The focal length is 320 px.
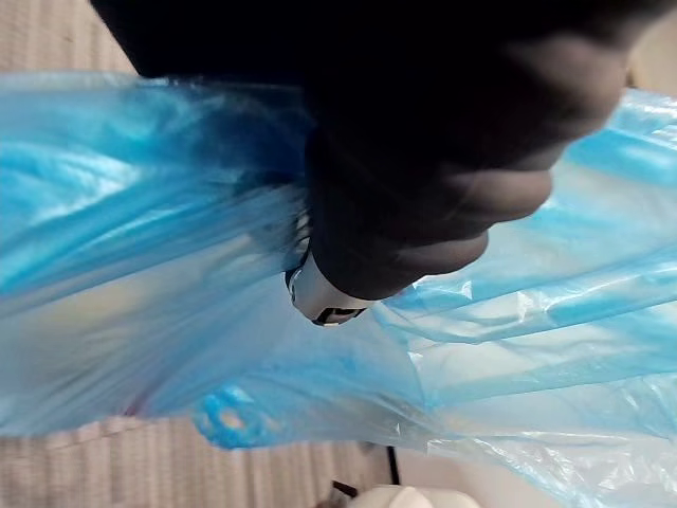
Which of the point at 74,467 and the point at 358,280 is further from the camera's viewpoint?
the point at 74,467

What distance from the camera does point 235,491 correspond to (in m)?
0.81

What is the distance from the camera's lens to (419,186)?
0.06 metres

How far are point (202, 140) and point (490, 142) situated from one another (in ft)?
0.30

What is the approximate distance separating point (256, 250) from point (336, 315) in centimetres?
4.3

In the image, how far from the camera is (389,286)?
0.10 metres

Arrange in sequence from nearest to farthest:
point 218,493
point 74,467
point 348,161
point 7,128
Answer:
point 348,161, point 7,128, point 74,467, point 218,493

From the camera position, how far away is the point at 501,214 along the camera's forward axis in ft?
0.22

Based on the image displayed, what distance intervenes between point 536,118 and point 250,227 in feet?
0.33

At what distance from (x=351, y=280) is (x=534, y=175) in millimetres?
57

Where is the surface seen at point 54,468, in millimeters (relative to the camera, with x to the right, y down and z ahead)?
(-470, 328, 508)

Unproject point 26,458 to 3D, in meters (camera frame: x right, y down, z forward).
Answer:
(-0.488, 0.297, 0.479)

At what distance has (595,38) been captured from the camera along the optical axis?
4.2 cm

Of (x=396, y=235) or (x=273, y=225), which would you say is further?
(x=273, y=225)

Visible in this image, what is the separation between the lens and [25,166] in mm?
98

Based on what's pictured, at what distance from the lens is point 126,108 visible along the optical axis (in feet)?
0.35

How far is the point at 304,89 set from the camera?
0.07m
